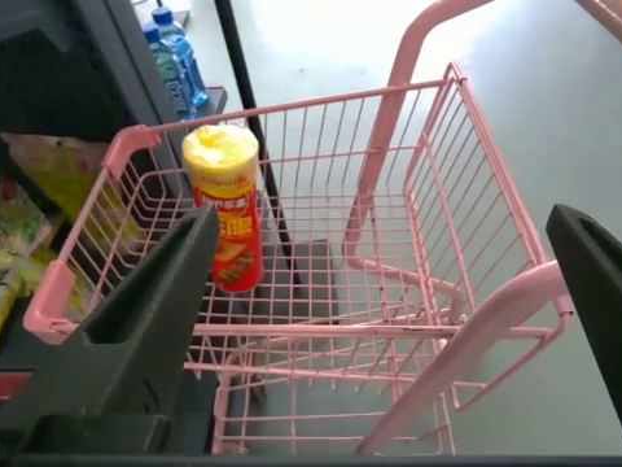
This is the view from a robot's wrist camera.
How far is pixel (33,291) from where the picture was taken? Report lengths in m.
About 0.610 m.

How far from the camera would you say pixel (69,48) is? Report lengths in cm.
About 48.5 cm.

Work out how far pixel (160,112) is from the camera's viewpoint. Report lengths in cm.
About 61.7 cm.

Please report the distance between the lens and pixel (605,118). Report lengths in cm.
About 156.2 cm.

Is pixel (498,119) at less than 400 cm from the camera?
Yes.

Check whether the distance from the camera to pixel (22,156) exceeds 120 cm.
No.

